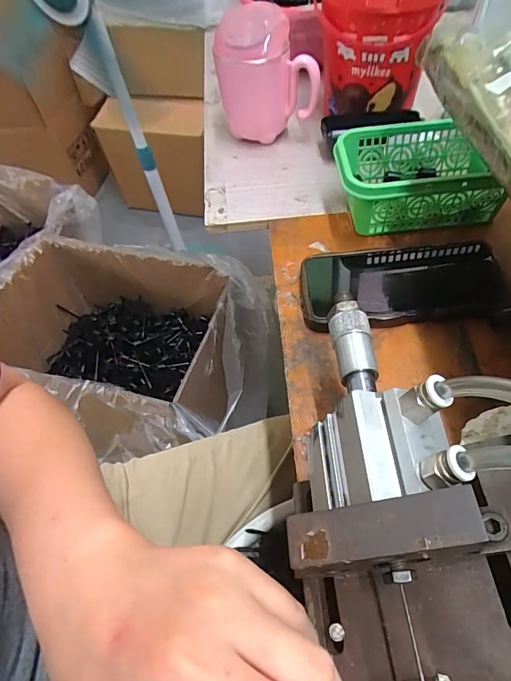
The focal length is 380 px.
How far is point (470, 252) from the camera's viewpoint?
0.376 metres

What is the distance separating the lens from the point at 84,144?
1.687 meters

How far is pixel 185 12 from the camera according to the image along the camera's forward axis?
136.0 cm

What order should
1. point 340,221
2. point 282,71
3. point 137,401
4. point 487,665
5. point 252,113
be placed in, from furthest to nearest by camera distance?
point 137,401, point 252,113, point 282,71, point 340,221, point 487,665

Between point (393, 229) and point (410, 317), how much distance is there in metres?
0.112

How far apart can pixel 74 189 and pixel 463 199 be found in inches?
36.16

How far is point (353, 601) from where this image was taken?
6.60 inches

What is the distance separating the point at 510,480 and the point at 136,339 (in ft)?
2.562

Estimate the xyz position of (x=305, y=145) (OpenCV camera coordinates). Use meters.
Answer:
(0.066, -0.218, 0.484)

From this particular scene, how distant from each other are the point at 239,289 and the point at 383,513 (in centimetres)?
59.5

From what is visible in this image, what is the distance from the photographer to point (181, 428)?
0.596m

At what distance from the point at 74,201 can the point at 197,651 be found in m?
1.060

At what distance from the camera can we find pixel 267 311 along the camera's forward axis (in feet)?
2.406

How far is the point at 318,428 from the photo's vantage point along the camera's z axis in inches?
7.41

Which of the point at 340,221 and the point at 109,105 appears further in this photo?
the point at 109,105

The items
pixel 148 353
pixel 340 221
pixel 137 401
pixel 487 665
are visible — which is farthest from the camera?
pixel 148 353

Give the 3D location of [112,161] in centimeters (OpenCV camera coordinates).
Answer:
(-51.3, -63.7, 164.2)

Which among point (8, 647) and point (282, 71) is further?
point (282, 71)

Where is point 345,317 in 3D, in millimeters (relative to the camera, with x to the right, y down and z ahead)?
(55, -10, 219)

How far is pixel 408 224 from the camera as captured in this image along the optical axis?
0.364 metres

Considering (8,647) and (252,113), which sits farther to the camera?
(252,113)

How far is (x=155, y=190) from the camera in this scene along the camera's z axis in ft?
3.972

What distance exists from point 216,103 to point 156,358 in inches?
18.36
